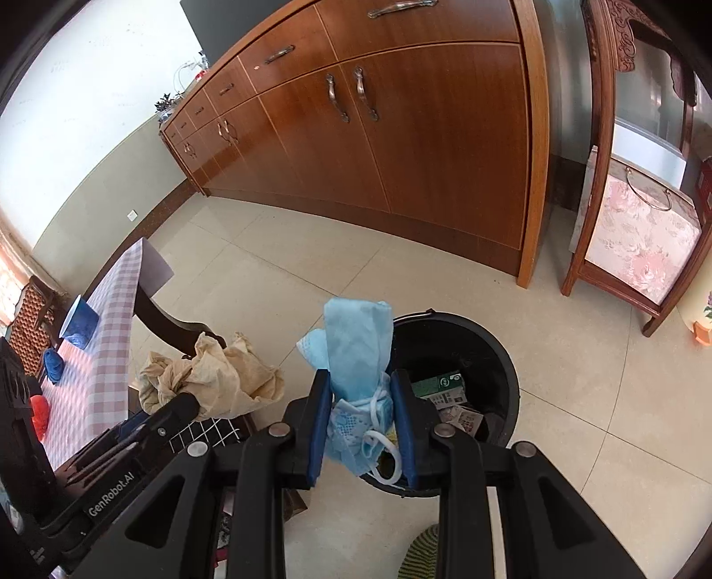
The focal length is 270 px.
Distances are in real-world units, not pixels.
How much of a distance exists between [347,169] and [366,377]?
74.5 centimetres

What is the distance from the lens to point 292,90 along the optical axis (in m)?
0.55

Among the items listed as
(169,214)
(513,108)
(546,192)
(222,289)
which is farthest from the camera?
(169,214)

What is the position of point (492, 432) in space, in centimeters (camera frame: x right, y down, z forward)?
(21.2, 19.9, 36.4)

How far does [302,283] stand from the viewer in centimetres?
86.1

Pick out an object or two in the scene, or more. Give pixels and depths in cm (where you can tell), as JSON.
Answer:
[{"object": "bin", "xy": [503, 356], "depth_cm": 30.4}, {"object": "carved wooden stand", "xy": [603, 96]}]

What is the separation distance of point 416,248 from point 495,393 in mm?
542

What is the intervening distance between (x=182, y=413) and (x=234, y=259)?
110.5cm

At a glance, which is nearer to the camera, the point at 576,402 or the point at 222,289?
the point at 576,402

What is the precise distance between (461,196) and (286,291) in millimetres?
596

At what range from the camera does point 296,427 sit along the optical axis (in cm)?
8.0

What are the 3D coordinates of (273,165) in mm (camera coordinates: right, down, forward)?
(-338, -558, 937)

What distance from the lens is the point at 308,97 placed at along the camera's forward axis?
1.805 feet

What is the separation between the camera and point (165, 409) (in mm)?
125

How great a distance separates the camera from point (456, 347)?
15.81 inches

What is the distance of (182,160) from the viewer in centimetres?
161.0

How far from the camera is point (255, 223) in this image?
4.057 ft

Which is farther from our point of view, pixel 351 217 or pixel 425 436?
pixel 351 217
